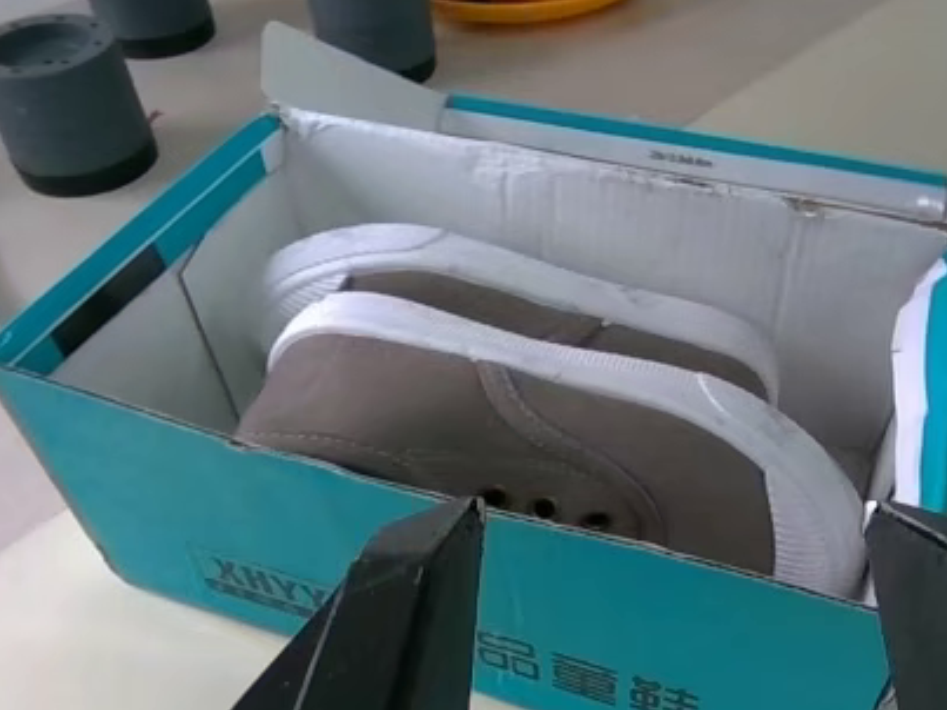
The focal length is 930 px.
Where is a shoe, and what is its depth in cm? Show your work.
Position in the image: (454, 273)
Edge pixels: (265, 281), (752, 328)
Size in the image = sqrt((752 - 265)^2 + (328 - 281)^2) = 489 px
Real size ≈ 12.9 cm
Distance = focal length * real size / size in the image = 930 * 12.9 / 489 = 24.5 cm
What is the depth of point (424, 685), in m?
0.070
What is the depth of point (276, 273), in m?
0.244
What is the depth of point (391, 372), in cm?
20.3
